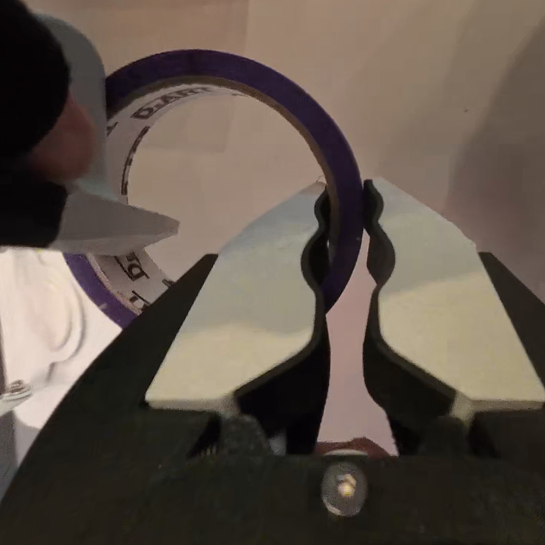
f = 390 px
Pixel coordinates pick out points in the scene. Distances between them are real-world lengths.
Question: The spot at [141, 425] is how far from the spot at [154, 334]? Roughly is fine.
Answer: approx. 2 centimeters

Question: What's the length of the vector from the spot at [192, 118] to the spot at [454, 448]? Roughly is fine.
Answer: approx. 27 centimeters

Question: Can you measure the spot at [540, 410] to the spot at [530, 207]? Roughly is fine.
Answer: approx. 16 centimeters

